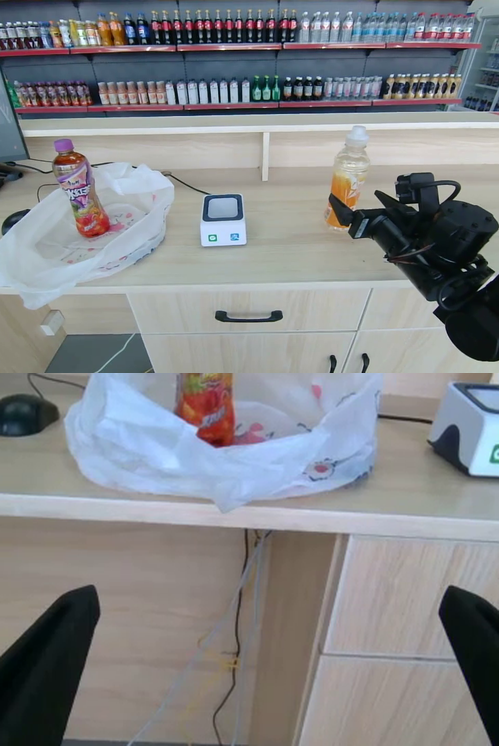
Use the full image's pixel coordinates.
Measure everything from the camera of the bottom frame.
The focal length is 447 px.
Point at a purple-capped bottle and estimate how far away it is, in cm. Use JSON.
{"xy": [206, 398], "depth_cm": 43.4}
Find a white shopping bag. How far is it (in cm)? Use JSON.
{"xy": [145, 445], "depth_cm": 28.9}
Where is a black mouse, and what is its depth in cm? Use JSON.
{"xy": [22, 416], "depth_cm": 47.5}
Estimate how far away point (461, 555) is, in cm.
38.1
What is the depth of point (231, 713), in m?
1.227
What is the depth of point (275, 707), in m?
0.704
